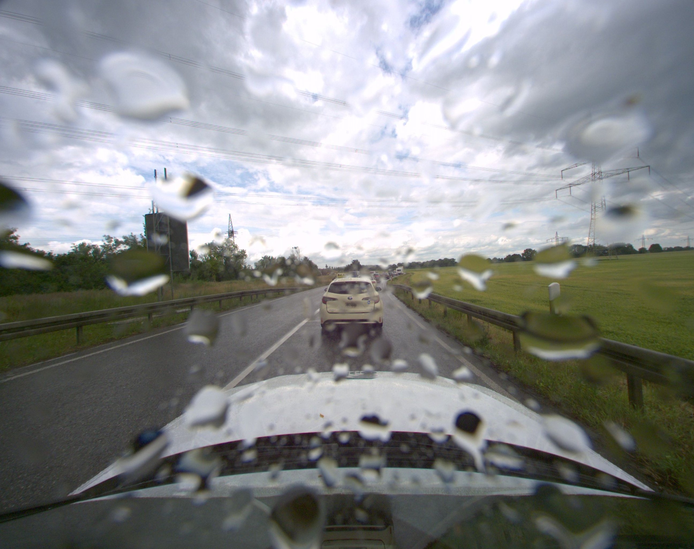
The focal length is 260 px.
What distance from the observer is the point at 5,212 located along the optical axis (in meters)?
11.0

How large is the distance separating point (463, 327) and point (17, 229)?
1798 centimetres

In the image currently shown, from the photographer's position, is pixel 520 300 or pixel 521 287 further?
pixel 521 287

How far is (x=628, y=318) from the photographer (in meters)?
11.6

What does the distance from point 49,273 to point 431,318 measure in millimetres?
54237

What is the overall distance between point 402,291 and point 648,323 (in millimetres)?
11694

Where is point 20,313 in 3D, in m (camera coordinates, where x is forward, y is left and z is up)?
(11.09, 14.14, -1.72)

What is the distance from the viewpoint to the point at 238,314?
34.8ft

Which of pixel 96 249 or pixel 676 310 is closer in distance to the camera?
pixel 676 310

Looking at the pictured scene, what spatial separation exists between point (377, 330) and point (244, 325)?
423cm

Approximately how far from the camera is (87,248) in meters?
48.8

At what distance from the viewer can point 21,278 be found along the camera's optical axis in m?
26.9

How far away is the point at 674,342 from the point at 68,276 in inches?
1935

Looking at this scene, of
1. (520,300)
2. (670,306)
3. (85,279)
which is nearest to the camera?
(670,306)

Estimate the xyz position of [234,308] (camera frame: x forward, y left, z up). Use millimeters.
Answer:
(12473, 5615, -1670)

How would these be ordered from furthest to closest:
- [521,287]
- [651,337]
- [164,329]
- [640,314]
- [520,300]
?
[521,287], [520,300], [640,314], [651,337], [164,329]

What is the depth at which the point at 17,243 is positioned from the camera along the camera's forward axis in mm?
11254

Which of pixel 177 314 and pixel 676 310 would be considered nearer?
pixel 177 314

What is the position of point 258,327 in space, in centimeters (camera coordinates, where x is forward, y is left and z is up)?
(782, 281, -162)

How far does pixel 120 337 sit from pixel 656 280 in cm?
4287

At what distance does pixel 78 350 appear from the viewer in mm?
5577

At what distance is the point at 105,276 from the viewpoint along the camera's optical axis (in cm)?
3313

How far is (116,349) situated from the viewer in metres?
5.68
